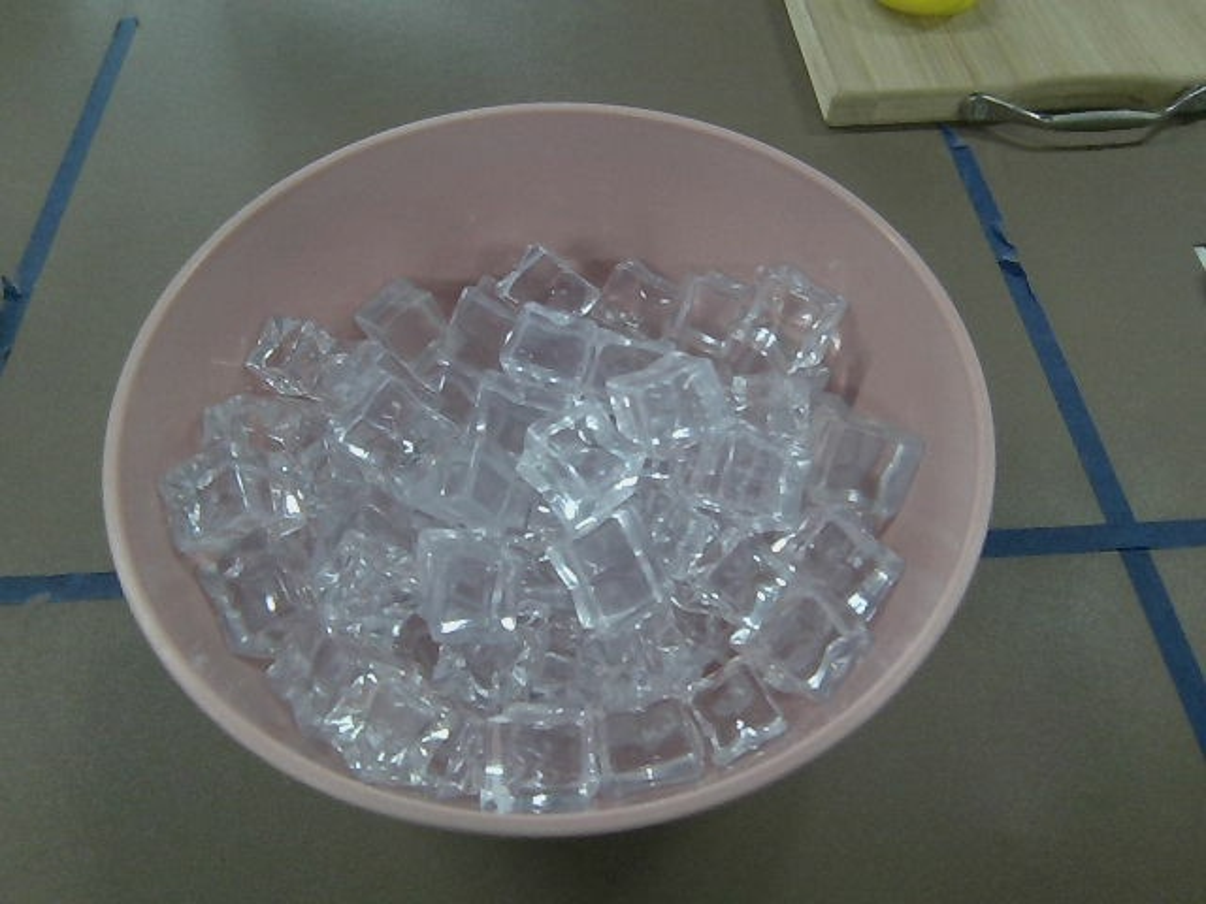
Prompt: The ice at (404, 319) gets reached by a sideways scan starting at the image centre if the scan goes which way, left or right?
Response: Left

Prompt: Is it a mistake to think the ice is smaller in real life than the pink bowl at (438, 202)?
Response: No

Prompt: If a sorter got both items wrong, which would it have put in the 'large' bin: the ice or the pink bowl at (438, 202)?
Response: The ice

Prompt: Which vertical rule-of-thirds line is the ice nearer to: left or right?
Response: Left

